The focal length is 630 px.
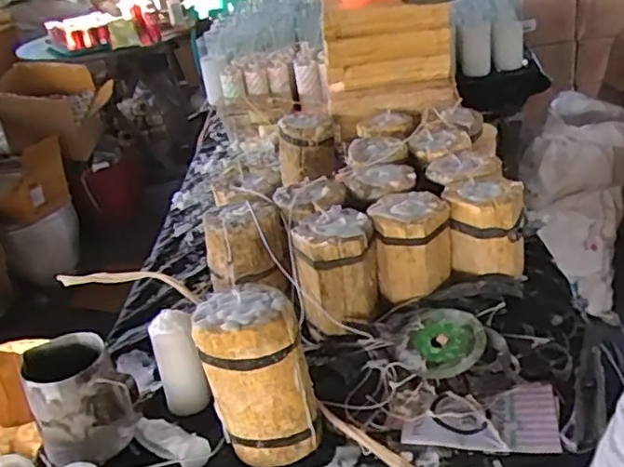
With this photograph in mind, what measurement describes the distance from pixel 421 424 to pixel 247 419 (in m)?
0.175

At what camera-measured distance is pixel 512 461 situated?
1.924ft

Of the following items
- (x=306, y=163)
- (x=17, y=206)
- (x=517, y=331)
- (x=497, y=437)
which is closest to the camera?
(x=497, y=437)

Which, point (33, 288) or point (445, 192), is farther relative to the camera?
point (33, 288)

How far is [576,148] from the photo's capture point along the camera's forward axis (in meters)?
1.661

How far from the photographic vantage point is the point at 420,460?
0.597 metres

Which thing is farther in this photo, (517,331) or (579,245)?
(579,245)

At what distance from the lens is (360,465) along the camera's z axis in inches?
23.59

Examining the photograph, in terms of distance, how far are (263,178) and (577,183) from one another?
113.4 centimetres

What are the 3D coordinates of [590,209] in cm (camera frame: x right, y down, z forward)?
(75.5, -6.4, 171.8)

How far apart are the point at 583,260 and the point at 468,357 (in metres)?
1.242

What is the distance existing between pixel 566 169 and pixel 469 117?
0.858 m

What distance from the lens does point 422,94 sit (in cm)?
103.8

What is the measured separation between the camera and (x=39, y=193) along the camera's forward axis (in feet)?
7.241

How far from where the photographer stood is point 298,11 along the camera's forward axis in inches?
66.54

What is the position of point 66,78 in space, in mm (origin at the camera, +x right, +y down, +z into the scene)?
(-917, -579, 2371)

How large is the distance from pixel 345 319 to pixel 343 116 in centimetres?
43.3

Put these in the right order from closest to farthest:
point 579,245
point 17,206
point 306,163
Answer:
point 306,163 < point 579,245 < point 17,206

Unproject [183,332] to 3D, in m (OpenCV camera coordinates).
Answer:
(-0.131, 0.101, 0.648)

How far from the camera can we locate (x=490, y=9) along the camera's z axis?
1.523 m

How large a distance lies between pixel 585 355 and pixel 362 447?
0.849 ft

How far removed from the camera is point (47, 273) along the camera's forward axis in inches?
89.96

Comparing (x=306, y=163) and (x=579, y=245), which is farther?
(x=579, y=245)
